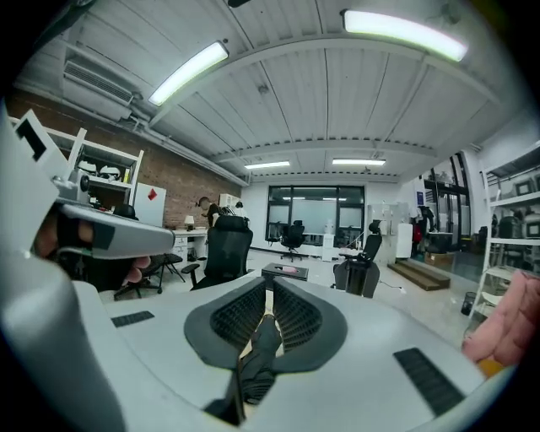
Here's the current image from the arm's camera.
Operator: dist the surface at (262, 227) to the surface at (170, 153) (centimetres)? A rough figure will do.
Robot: I get 383 centimetres.
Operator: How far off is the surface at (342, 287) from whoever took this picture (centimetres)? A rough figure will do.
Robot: About 109 centimetres from the camera.
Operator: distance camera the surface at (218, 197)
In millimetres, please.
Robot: Its depth is about 4074 millimetres.
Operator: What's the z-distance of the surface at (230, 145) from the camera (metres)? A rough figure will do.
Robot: 2.93 metres.
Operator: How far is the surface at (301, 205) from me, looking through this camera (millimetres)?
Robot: The camera is 4691 millimetres from the surface at (301, 205).
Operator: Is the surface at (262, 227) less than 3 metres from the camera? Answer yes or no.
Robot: no
